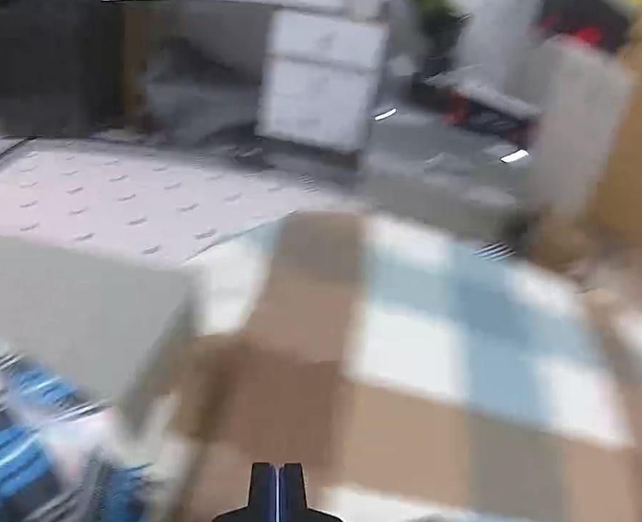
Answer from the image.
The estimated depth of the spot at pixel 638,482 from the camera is 178 mm.
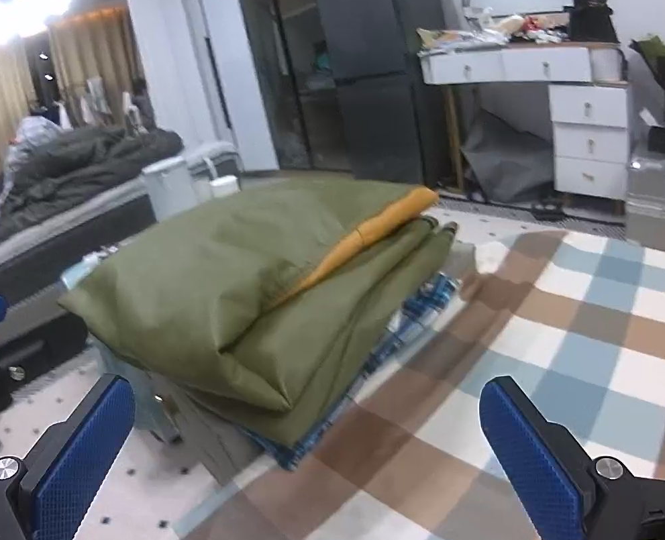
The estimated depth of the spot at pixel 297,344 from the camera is 267 mm.
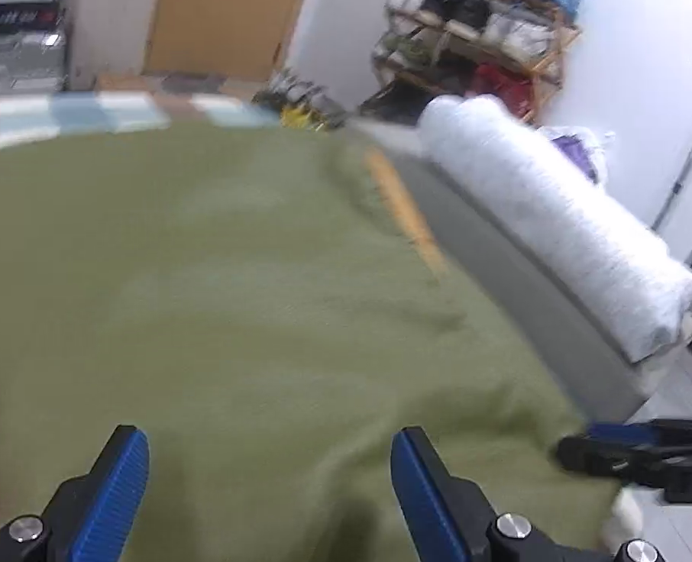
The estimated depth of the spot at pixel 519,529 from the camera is 73 mm.
